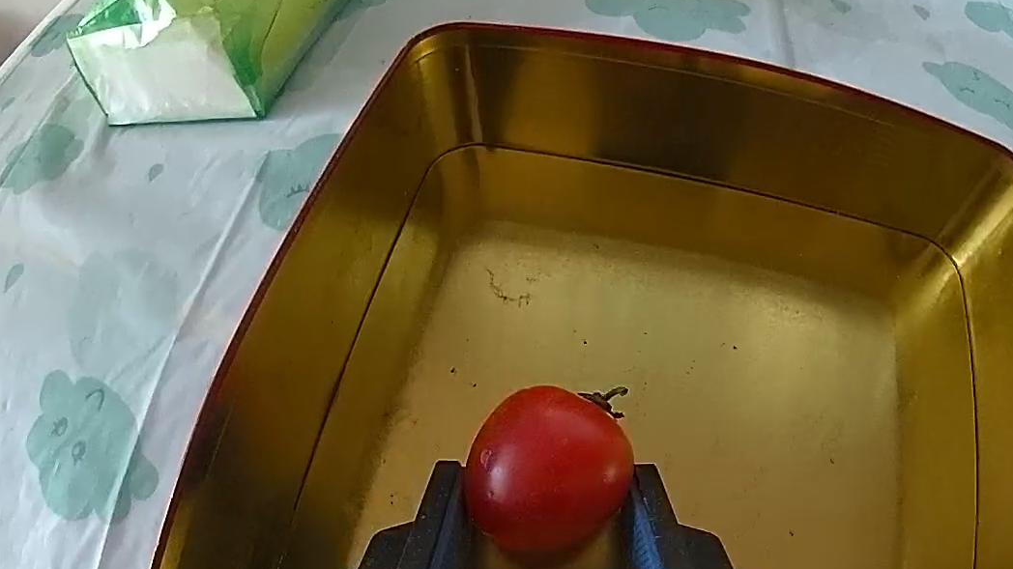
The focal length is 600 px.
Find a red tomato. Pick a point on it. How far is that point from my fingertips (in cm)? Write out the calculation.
Where the fingertips would meet: at (541, 480), depth ≈ 13.1 cm
Red tomato: at (548, 466), depth ≈ 10.5 cm
Forward = object depth − fingertip depth = 10.5 − 13.1 = -2.6 cm
Right of the fingertips ≈ 0.1 cm
Down from the fingertips ≈ -0.9 cm
Total distance = √(forward² + right² + down²) = √((-2.6)² + 0.1² + (-0.9)²) = 2.8 cm
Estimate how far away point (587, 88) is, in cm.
14.9
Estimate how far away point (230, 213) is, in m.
0.177
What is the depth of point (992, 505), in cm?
11.8
